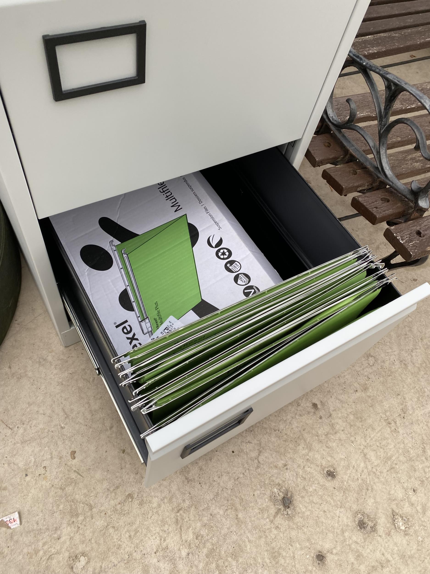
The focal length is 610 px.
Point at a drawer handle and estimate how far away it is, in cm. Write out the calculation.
Location: (91, 36)
Edges: (48, 70), (145, 45)
Apparent size = sqrt((145 - 48)^2 + (70 - 45)^2) = 100 px
Actual size: about 11.0 cm
Distance from the camera = focal length * actual size / apparent size = 610 * 11.0 / 100 = 67.1 cm
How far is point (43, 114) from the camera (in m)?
0.694
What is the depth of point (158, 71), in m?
0.728
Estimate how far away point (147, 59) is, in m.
0.710
